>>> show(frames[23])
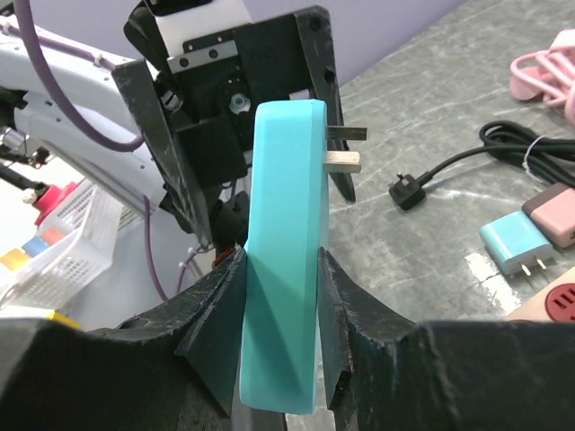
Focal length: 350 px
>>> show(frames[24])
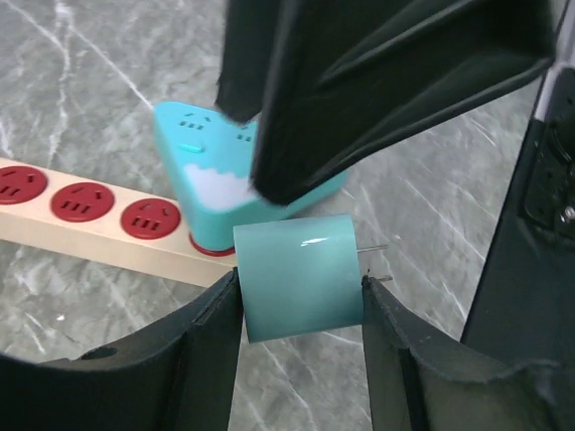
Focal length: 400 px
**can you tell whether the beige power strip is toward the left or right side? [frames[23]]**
Right

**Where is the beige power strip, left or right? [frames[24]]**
Left

